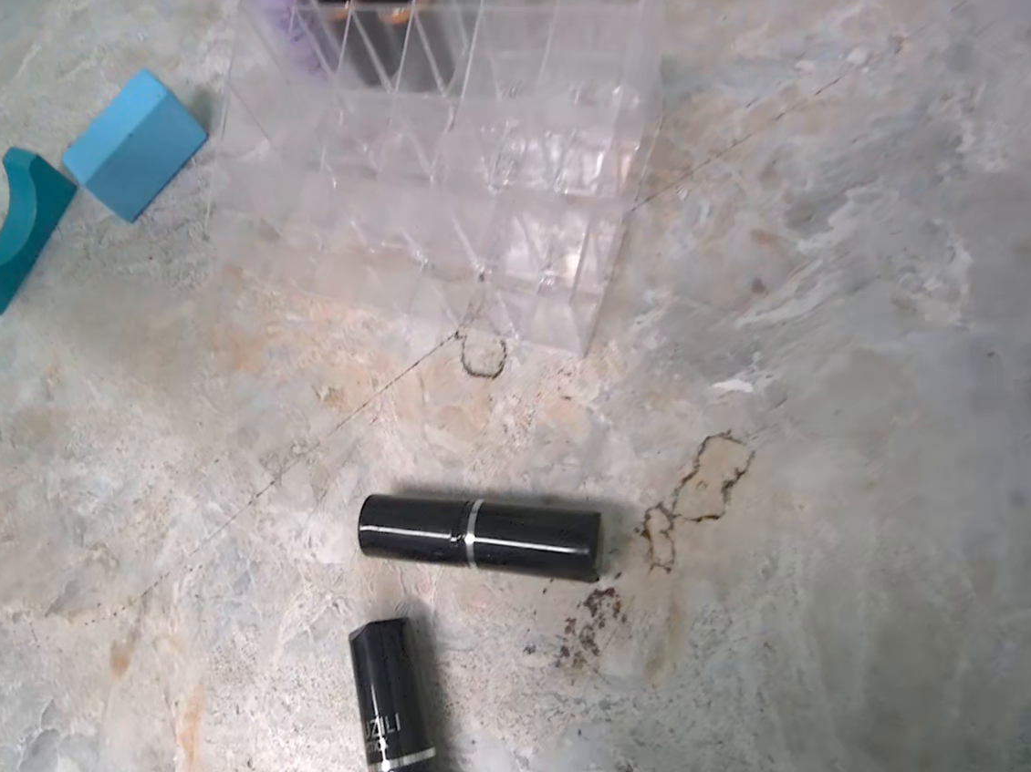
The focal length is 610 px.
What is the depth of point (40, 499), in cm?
25.8
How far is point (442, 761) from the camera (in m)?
0.187
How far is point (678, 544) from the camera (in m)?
0.175
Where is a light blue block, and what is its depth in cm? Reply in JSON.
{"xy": [144, 138], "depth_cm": 25.1}
